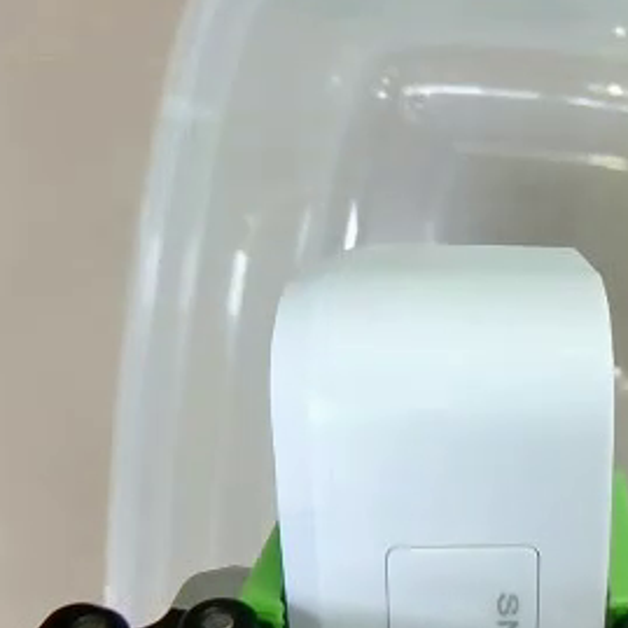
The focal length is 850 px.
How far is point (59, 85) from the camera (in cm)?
27.7
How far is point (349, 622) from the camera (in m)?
0.11
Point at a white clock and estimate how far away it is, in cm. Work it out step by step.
Pixel: (440, 472)
Edge pixels: (281, 524), (610, 524)
Size in pixels = 610 - 281 = 329 px
True size ~ 4.3 cm
Distance from the camera = focal length * true size / size in pixels = 850 * 4.3 / 329 = 11.1 cm
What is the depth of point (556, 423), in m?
0.10
